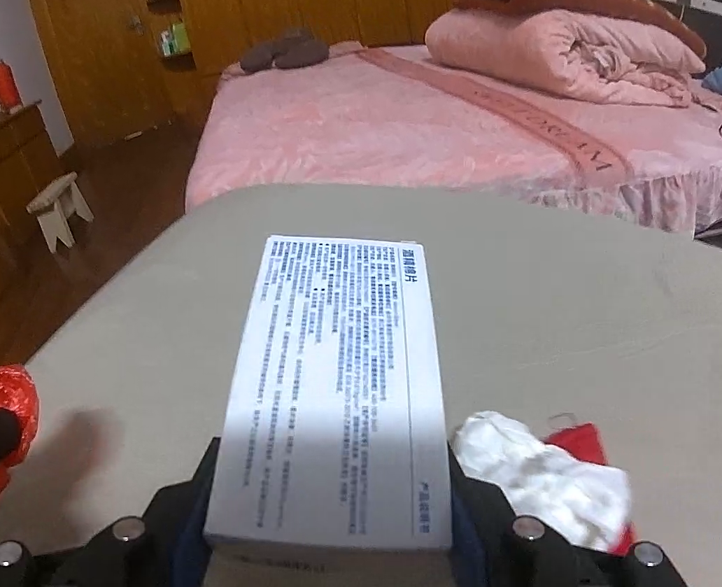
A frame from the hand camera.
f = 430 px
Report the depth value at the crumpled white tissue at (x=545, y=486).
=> 122 mm
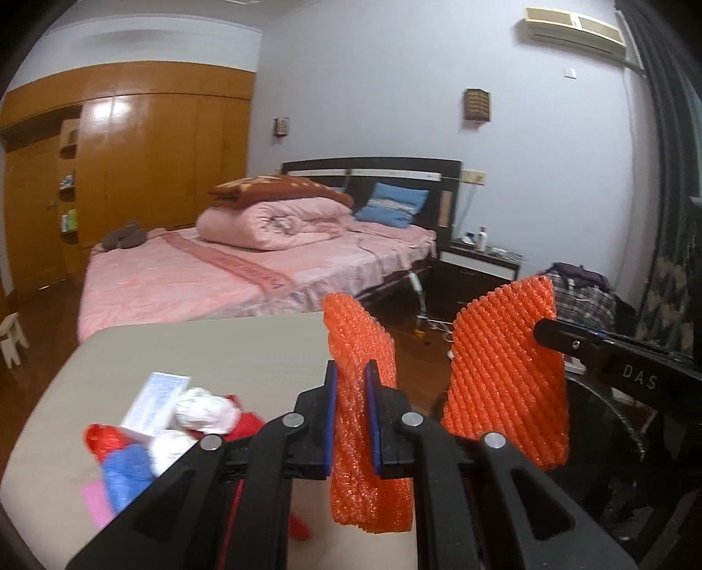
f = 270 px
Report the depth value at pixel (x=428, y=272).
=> 1621 mm
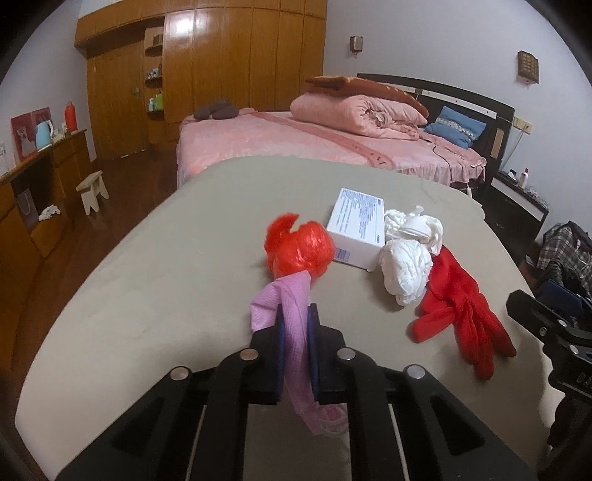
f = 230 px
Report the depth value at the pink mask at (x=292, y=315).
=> 108 mm
